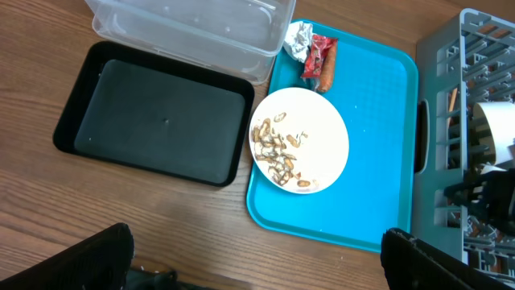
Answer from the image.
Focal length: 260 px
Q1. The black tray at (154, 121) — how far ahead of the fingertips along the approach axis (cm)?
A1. Approx. 34.0 cm

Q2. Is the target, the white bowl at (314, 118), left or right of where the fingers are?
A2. Right

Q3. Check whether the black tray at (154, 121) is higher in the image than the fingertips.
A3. Yes

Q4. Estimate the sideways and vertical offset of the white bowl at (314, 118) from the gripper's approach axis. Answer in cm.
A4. 10.1 cm to the right, then 9.2 cm down

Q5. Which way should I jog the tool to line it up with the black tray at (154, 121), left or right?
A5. Left

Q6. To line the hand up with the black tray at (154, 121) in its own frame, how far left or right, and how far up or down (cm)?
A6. 17.4 cm to the left, then 8.3 cm down

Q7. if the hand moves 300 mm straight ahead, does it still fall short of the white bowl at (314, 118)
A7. Yes

